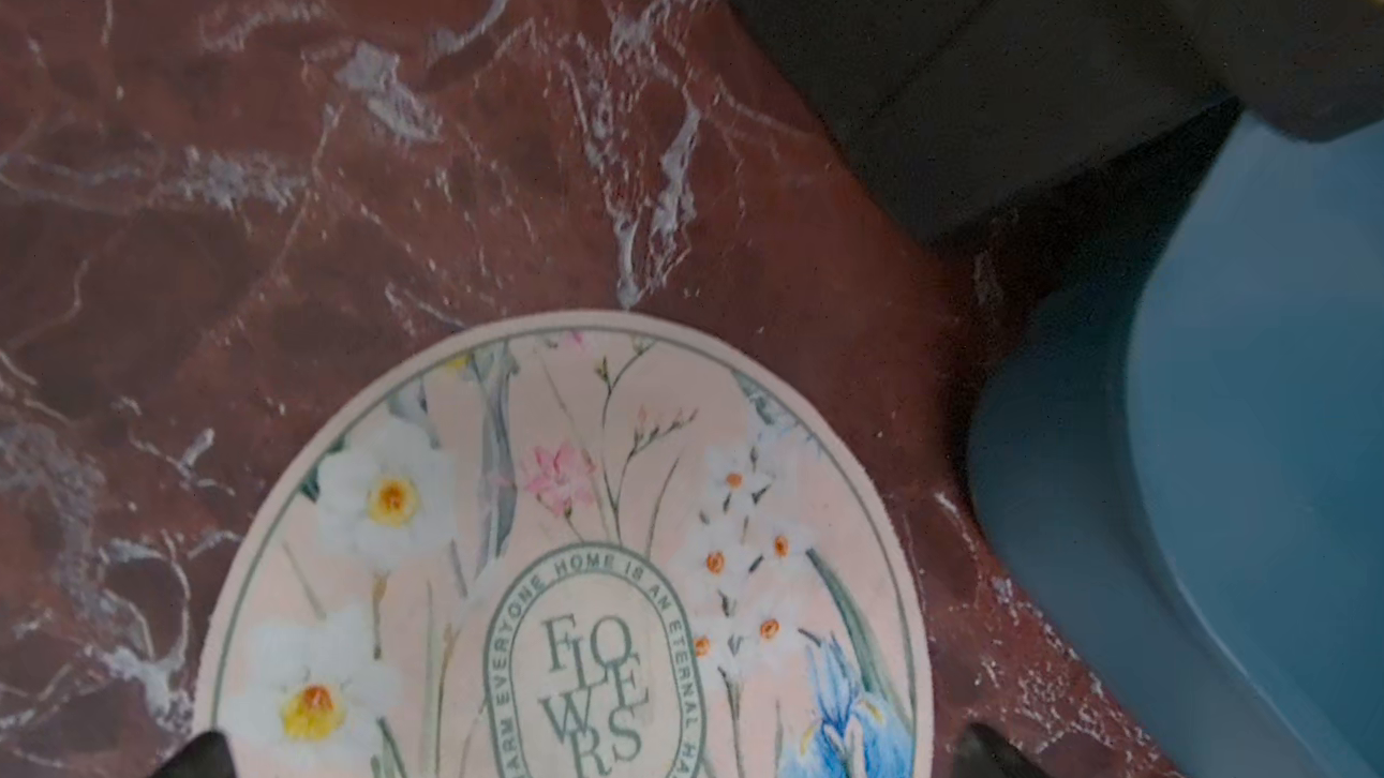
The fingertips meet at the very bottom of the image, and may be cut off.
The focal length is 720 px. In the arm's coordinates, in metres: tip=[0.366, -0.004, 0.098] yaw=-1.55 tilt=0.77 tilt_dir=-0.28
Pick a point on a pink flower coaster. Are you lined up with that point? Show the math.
Pink flower coaster: at (565, 656)
Where the gripper would land if lowered vertically: (495, 663)
Error right in the picture ~ 0.016 m
Error up in the picture ~ 0.001 m
Picture right, in the arm's axes = (cos(yaw), sin(yaw)) = (cos(-1.55), sin(-1.55)) = (0.021, -1.000)
Picture up, in the arm's axes = (-sin(yaw), cos(yaw)) = (1.000, 0.021)
Move = error right * picture right + error up * picture up = 0.016 * (0.021, -1.000) + 0.001 * (1.000, 0.021) = (0.001, -0.016) m
New position = tip + move = (0.366, -0.004) + (0.001, -0.016) = (0.367, -0.020) m
Distance to move = sqrt(0.001**2 + (-0.016)**2) = 0.016 m
Lined up (within 0.02 m)? 0.016 < 0.02, so yes
